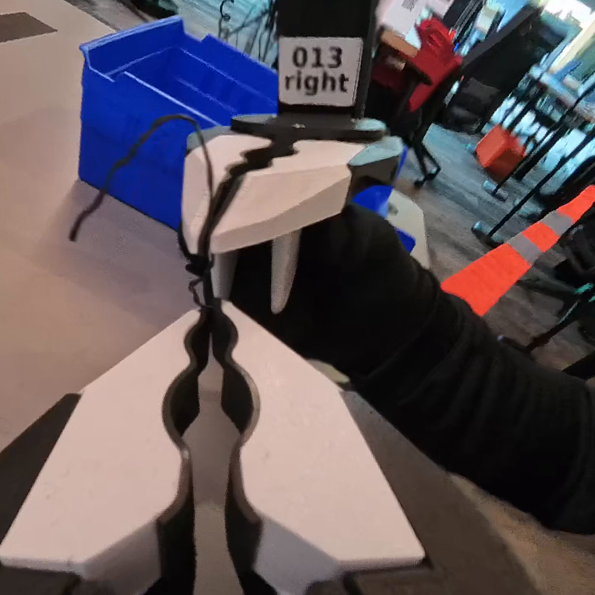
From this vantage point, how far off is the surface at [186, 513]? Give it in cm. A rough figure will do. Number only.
7
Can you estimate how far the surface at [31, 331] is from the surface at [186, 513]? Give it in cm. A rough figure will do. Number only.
23
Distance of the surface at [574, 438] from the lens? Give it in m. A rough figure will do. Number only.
0.36
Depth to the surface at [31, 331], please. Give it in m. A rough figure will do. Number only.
0.25
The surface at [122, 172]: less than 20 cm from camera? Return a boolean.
false
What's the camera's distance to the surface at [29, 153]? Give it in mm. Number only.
368
